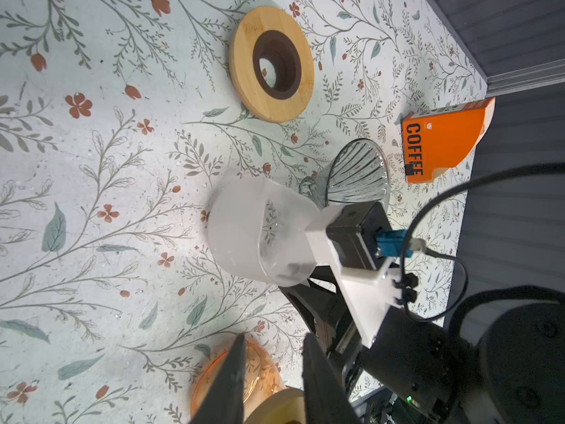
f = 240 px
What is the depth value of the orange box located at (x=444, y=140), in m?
0.40 meters
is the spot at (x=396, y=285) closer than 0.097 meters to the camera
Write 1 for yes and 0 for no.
0
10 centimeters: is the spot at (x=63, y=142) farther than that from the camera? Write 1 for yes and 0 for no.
1
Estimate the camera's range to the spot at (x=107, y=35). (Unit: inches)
7 inches
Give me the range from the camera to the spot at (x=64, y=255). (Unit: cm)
18 centimeters
